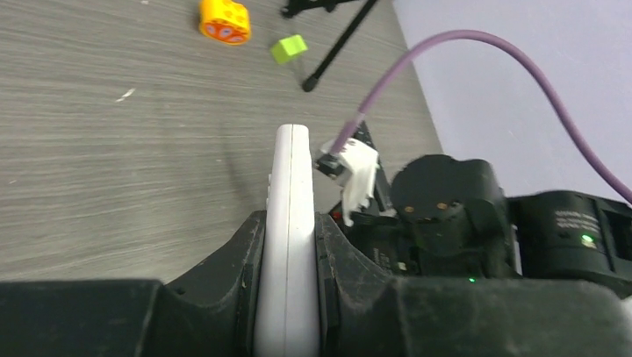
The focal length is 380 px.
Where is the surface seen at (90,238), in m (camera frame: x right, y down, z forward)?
(-0.183, 0.049, 0.297)

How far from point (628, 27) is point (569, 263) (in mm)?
632

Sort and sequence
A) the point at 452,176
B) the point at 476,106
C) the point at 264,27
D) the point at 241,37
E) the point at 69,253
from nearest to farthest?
the point at 452,176, the point at 69,253, the point at 241,37, the point at 264,27, the point at 476,106

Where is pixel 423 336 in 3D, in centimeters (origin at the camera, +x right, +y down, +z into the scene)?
(1.0, 1.4, 3.4)

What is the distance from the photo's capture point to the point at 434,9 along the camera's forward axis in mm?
873

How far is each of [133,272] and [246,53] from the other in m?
0.311

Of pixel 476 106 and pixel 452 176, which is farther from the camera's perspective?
pixel 476 106

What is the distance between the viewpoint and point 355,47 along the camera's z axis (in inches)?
28.03

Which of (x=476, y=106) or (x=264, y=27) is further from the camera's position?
(x=476, y=106)

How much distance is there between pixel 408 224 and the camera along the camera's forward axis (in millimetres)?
269

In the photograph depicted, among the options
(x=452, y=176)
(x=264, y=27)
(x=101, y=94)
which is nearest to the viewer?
(x=452, y=176)

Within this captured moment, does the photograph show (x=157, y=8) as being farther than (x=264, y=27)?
No

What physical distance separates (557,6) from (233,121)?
2.193 ft

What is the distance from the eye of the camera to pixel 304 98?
553 mm

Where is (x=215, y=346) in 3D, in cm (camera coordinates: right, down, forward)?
(-1.7, 2.8, 6.1)

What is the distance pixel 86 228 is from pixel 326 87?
41.2 centimetres

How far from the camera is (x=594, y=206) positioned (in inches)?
10.99

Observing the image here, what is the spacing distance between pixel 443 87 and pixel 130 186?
2.419ft

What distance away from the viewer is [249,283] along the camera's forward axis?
94 mm

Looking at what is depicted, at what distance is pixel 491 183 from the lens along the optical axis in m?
0.256

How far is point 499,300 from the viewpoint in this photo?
34 mm

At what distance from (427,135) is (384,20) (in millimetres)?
275

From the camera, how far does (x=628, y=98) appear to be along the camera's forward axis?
2.202 ft
